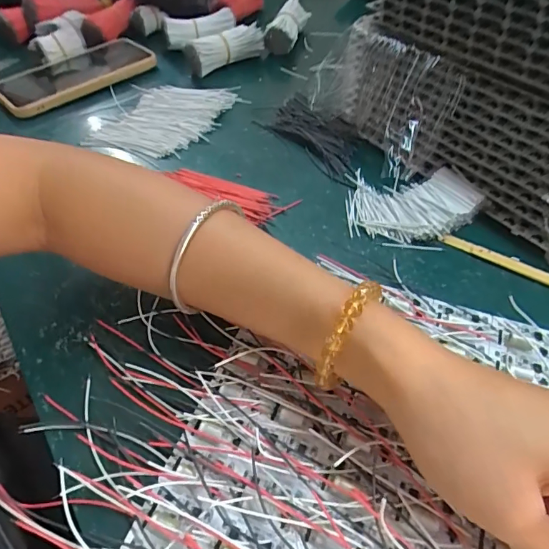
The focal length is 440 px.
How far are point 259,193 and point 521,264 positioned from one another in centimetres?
19.4

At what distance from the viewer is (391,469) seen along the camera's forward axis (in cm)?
21.0

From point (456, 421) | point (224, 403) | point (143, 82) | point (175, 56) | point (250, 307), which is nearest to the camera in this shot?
point (456, 421)

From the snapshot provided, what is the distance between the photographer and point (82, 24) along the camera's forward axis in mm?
569

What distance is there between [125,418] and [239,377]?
62 mm

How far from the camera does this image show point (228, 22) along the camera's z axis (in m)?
0.53

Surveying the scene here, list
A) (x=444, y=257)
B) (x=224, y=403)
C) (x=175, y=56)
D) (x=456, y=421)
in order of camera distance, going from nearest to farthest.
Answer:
1. (x=456, y=421)
2. (x=224, y=403)
3. (x=444, y=257)
4. (x=175, y=56)

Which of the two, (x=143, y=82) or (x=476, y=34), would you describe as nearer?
(x=476, y=34)

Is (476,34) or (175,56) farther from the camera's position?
(175,56)

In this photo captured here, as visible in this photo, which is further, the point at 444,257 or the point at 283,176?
the point at 283,176

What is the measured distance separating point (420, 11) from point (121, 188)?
0.888 feet

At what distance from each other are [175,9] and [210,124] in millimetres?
273

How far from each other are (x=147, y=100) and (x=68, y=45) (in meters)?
0.17

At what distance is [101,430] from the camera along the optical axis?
226 millimetres

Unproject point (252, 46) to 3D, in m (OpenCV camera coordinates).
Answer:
(-0.024, -0.254, 0.490)

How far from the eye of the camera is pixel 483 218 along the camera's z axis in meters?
0.33

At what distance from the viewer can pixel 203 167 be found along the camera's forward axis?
0.38 metres

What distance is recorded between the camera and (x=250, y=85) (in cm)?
47.2

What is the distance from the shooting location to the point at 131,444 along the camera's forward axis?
0.22 metres

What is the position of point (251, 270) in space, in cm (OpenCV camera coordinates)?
(-1.0, -0.2, 19.9)

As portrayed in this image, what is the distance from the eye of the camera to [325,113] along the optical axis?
38.7 centimetres

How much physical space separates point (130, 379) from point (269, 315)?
9.1 centimetres

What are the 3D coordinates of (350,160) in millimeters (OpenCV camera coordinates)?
(64, -96, 369)
